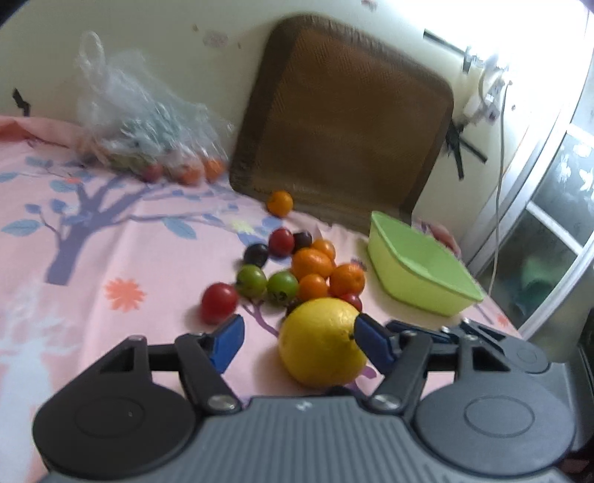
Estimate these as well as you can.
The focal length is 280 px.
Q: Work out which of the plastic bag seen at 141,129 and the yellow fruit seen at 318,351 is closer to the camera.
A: The yellow fruit.
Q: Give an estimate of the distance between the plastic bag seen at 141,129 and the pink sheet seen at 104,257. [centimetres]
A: 18.3 centimetres.
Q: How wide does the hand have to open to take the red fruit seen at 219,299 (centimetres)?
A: 2.5 centimetres.
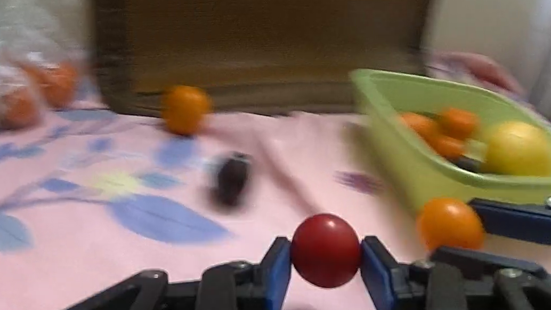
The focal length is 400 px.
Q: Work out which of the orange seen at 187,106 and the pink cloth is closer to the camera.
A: The pink cloth.
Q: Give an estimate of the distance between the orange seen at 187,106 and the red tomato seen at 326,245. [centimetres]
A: 18.1 centimetres.
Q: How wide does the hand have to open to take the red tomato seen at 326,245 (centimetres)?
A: 2.6 centimetres.
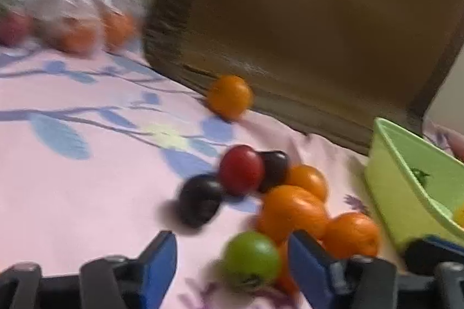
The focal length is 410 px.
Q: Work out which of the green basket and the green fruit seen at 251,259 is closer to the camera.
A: The green fruit.
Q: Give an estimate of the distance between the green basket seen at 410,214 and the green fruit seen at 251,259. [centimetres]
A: 15.5 centimetres.
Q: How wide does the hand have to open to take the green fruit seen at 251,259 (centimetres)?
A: 2.7 centimetres.
